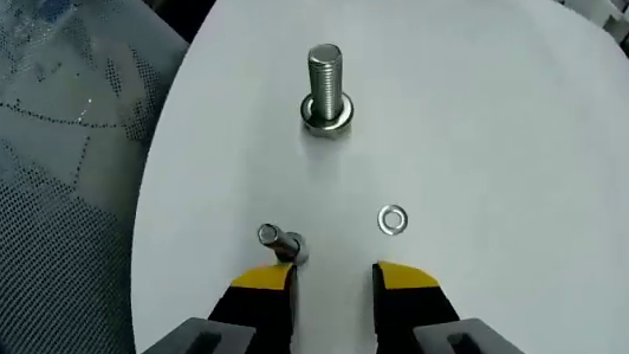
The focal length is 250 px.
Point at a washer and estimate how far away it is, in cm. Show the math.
Pixel: (393, 219)
Edges: (392, 205), (392, 235)
Apparent size = 235 - 205 = 30 px
Real size ≈ 2.0 cm
Distance = focal length * real size / apparent size = 250 * 2.0 / 30 = 16.7 cm
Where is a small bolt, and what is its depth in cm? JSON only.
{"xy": [279, 242], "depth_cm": 9.6}
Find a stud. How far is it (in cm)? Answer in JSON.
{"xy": [326, 91], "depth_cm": 15.3}
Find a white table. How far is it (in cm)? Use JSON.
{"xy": [519, 108], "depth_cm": 20.2}
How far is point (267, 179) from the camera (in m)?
0.177
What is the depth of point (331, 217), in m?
0.163
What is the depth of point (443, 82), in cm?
21.7
